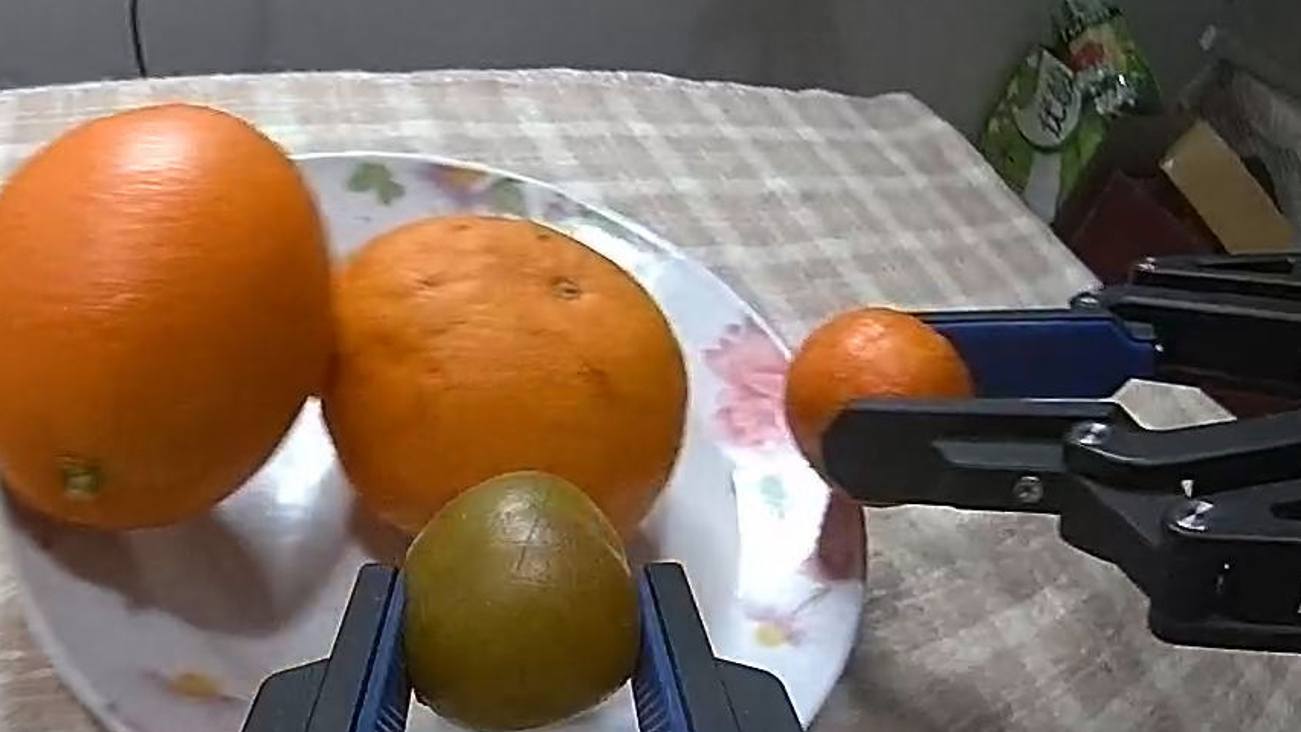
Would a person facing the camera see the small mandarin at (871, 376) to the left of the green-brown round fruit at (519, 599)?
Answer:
yes
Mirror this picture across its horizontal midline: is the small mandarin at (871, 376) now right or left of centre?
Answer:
right
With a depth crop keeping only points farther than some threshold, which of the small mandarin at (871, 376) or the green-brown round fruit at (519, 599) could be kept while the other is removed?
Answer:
the small mandarin
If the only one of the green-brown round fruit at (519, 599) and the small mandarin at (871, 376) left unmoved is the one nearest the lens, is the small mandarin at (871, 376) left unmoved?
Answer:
no
